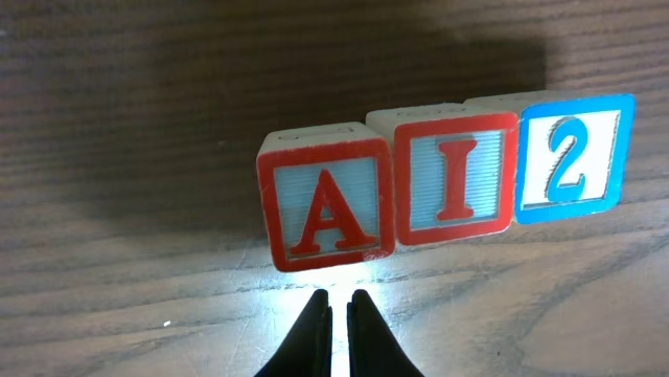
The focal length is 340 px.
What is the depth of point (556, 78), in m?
0.11
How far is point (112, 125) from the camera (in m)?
0.09
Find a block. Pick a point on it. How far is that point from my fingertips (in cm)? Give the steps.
Where the fingertips would meet: pixel (333, 309), depth ≈ 9.5 cm
Block: pixel (324, 162), depth ≈ 7.4 cm
Forward = object depth - fingertip depth = 7.4 - 9.5 = -2.1 cm
Right of the fingertips ≈ -0.2 cm
Down from the fingertips ≈ -3.9 cm
Straight-line distance = sqrt(forward^2 + right^2 + down^2) = sqrt((-2.1)^2 + (-0.2)^2 + (-3.9)^2) = 4.4 cm
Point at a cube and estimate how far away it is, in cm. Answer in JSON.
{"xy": [575, 125], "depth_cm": 7.9}
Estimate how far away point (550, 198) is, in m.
0.09
